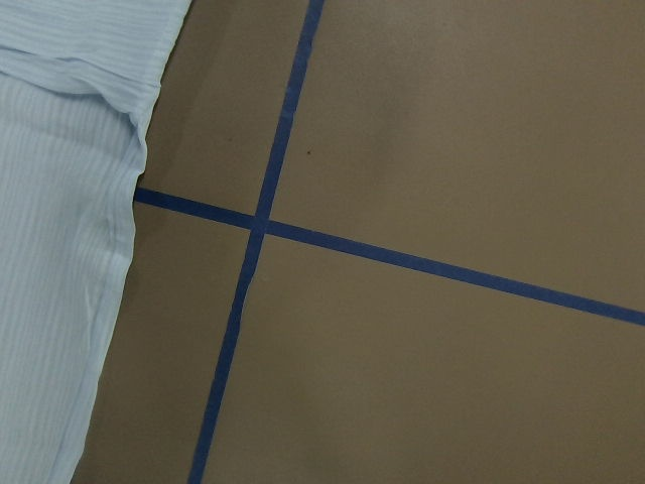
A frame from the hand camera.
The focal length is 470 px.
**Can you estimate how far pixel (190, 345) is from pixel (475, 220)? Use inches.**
8.7

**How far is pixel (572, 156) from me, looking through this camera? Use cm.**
33.8

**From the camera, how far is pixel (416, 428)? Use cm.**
34.2

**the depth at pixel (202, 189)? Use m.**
0.320

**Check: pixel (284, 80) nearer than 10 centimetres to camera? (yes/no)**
No

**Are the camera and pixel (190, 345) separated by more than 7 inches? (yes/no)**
Yes

